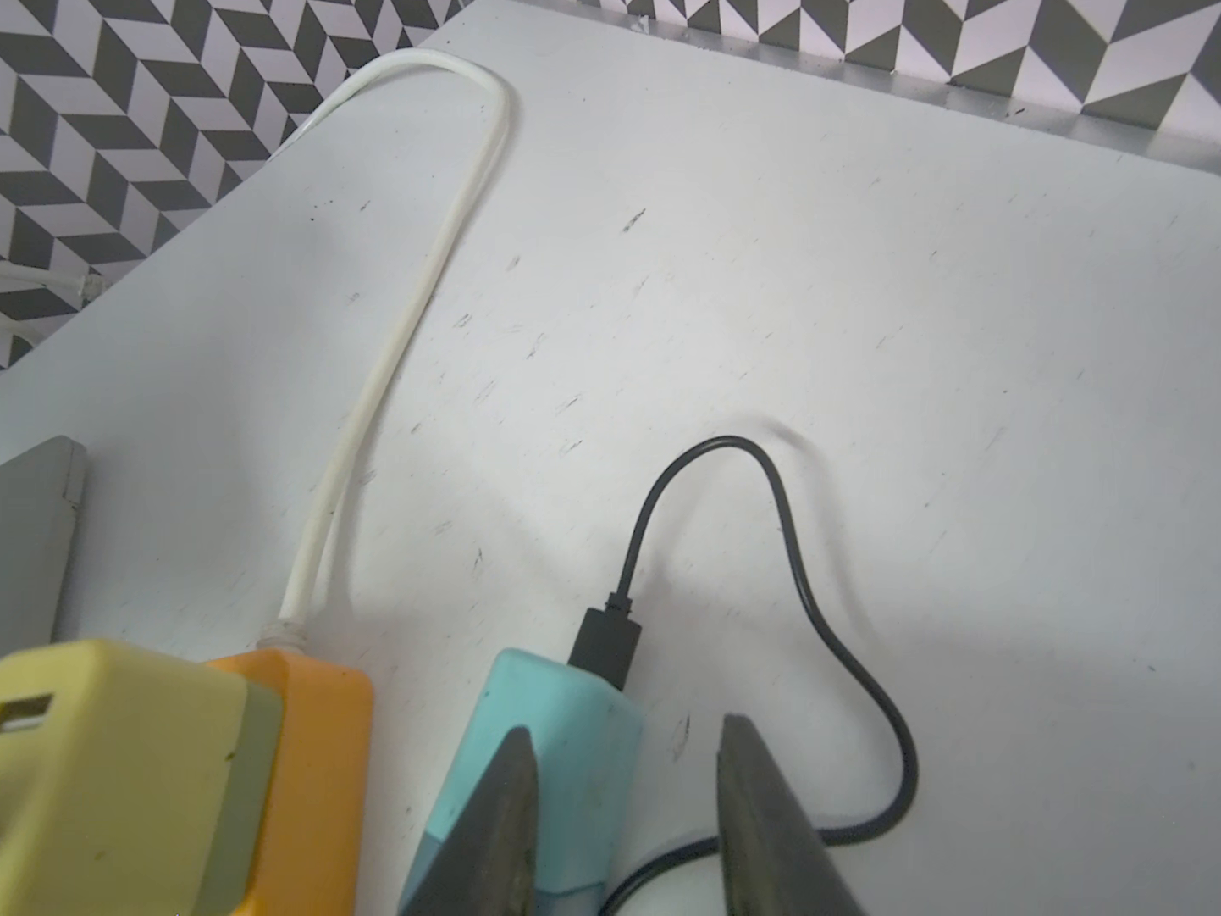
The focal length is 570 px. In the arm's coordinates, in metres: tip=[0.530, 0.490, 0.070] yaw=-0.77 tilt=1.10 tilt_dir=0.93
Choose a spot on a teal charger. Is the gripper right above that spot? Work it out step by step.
Teal charger: at (586, 723)
Spot straight below the gripper: (650, 783)
Offset right in the image ≈ -0.006 m
Offset up in the image ≈ 0.005 m
Image right, in the arm's axes = (cos(yaw), sin(yaw)) = (cos(-0.77), sin(-0.77)) = (0.718, -0.696)
Image up, in the arm's axes = (-sin(yaw), cos(yaw)) = (0.696, 0.718)
Move = offset right × image right + offset up × image up = -0.006 × (0.718, -0.696) + 0.005 × (0.696, 0.718) = (-0.001, 0.008) m
Goal = tip + move = (0.530, 0.490) + (-0.001, 0.008) = (0.529, 0.498) m
Distance to move = √((-0.001)² + 0.008²) = 0.008 m
Lined up (within 0.02 m)? 0.008 < 0.02, so yes
